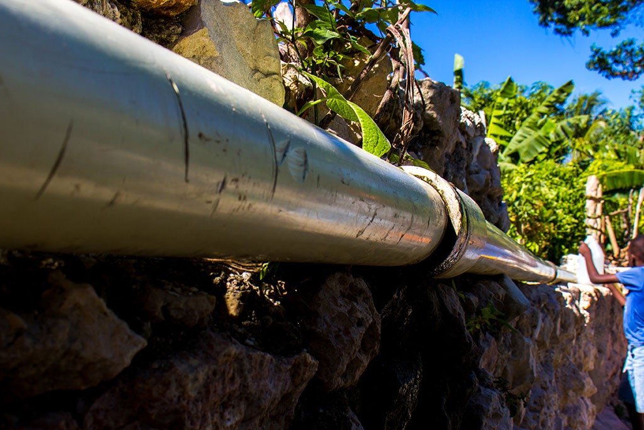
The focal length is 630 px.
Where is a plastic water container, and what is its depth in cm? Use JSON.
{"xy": [594, 257], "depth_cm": 390.9}
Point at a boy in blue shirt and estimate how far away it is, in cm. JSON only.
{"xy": [642, 343], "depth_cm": 347.4}
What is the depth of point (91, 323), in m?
0.97
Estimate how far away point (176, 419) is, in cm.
101.9
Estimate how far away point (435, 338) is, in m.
1.63
